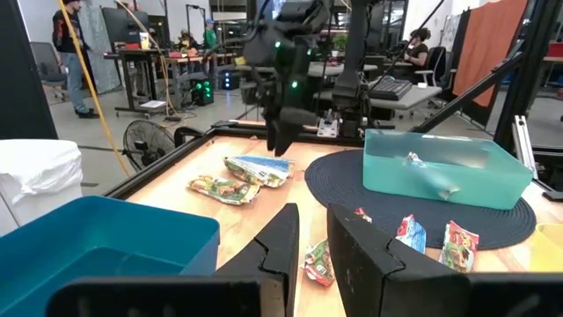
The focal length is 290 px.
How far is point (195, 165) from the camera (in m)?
0.579
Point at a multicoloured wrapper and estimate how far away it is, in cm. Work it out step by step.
Pixel: (231, 192)
Edge pixels: (188, 184), (254, 196)
Apparent size = √((254 - 188)² + (196 - 184)²) = 67 px
Physical size ≈ 11.7 cm
Depth = focal length × physical size / apparent size = 290 × 11.7 / 67 = 50.6 cm
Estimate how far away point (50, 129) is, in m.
1.937
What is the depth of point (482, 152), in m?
0.547
